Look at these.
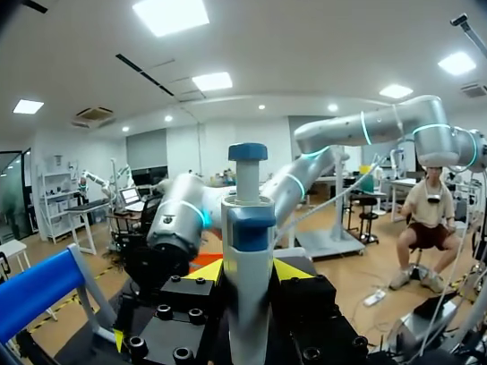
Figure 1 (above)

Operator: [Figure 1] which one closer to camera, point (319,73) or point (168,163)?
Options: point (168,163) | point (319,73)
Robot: point (319,73)
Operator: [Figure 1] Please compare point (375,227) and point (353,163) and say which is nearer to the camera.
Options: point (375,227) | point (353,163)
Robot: point (375,227)
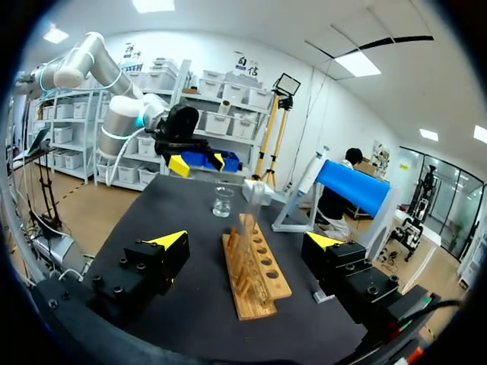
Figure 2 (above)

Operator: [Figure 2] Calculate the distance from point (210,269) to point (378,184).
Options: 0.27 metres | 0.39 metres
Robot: 0.39 metres
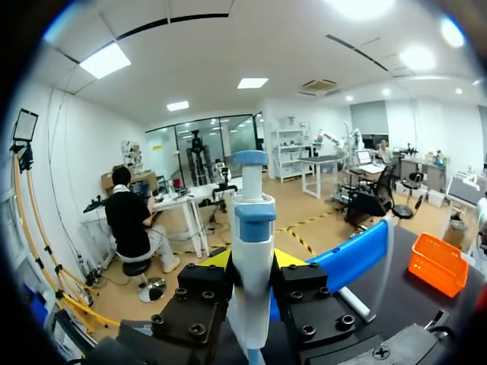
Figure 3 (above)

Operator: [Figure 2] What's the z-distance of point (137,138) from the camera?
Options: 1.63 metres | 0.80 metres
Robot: 1.63 metres
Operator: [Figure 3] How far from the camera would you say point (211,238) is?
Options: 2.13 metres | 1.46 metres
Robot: 2.13 metres
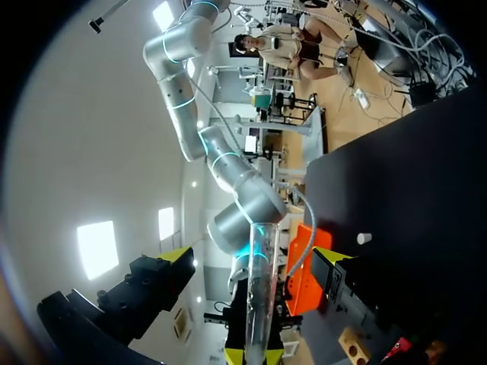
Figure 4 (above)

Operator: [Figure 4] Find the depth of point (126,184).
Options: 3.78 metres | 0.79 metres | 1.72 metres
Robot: 1.72 metres
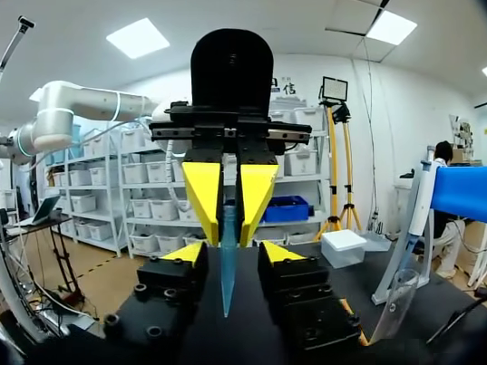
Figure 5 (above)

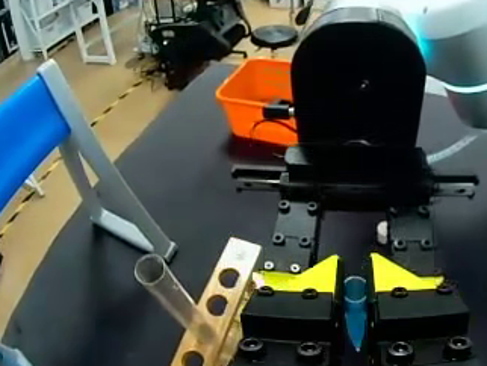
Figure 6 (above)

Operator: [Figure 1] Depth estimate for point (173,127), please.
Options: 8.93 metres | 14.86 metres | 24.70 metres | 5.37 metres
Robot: 5.37 metres
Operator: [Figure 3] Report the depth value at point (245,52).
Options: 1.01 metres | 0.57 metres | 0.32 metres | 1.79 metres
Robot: 1.79 metres
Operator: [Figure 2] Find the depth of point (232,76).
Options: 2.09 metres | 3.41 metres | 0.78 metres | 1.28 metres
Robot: 2.09 metres
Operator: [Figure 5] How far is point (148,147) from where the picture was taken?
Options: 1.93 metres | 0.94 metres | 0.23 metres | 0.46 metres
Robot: 1.93 metres
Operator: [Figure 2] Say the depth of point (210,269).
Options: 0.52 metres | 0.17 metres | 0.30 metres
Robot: 0.30 metres
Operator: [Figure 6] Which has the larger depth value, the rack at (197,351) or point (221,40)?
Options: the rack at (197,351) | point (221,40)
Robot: point (221,40)
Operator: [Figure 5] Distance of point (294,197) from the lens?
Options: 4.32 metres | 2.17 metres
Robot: 2.17 metres
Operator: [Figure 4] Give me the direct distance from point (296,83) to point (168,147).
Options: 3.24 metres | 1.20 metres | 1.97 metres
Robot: 3.24 metres
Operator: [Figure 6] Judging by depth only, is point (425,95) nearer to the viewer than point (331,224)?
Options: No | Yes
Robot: No
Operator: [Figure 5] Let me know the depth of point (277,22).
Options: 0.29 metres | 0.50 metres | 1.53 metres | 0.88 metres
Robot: 1.53 metres
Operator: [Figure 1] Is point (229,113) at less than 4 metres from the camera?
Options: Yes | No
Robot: No
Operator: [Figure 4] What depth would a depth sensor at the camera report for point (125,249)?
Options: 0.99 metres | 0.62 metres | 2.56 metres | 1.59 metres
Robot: 1.59 metres
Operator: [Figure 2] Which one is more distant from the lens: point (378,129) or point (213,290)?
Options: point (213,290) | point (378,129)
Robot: point (378,129)
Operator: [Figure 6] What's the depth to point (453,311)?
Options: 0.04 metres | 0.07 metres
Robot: 0.07 metres
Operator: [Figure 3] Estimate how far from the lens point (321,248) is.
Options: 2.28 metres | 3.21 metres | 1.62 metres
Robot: 1.62 metres
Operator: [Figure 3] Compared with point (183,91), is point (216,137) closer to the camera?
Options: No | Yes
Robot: No
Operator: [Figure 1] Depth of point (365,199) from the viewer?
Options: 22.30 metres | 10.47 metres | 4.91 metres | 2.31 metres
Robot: 2.31 metres
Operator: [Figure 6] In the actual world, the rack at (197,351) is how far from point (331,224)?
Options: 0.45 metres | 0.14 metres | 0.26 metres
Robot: 0.26 metres
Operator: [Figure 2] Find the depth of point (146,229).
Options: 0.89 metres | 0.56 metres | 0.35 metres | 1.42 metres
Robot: 0.35 metres
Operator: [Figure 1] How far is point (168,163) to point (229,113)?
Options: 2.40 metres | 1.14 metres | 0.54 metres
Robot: 2.40 metres
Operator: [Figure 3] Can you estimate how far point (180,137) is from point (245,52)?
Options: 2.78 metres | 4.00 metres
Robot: 4.00 metres
